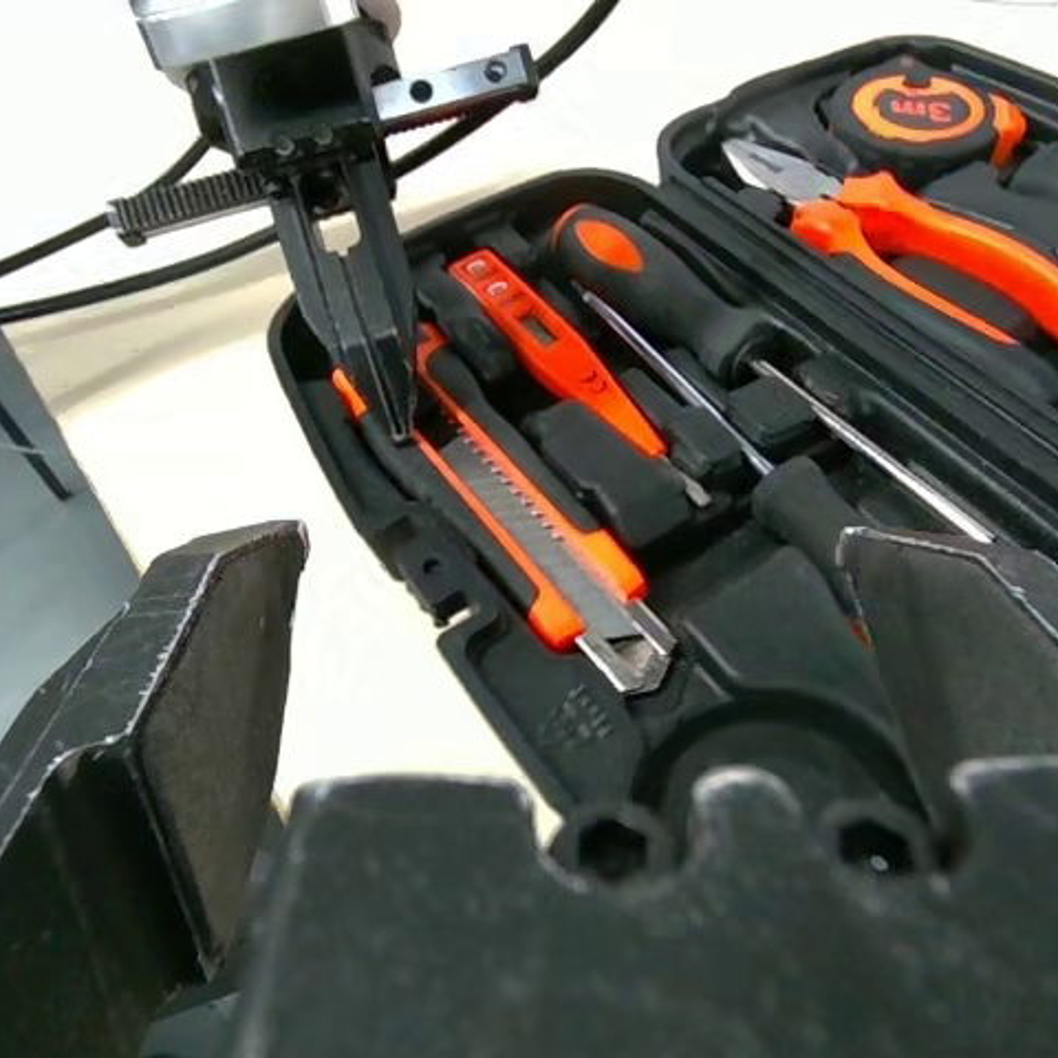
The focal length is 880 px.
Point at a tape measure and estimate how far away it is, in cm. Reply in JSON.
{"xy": [911, 120], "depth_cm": 30.0}
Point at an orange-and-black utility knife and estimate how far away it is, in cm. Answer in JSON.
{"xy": [862, 219], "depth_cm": 27.7}
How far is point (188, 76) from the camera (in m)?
0.202
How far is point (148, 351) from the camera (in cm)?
30.1
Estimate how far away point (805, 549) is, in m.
0.209
